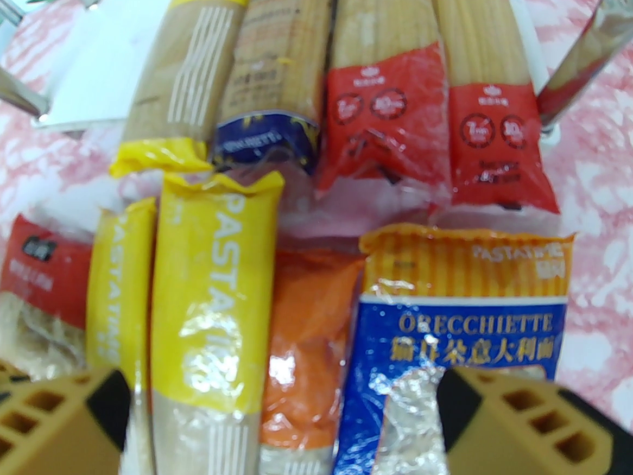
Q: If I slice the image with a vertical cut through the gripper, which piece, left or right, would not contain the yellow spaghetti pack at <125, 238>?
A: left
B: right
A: B: right
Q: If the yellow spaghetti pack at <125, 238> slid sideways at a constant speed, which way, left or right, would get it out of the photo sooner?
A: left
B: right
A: A: left
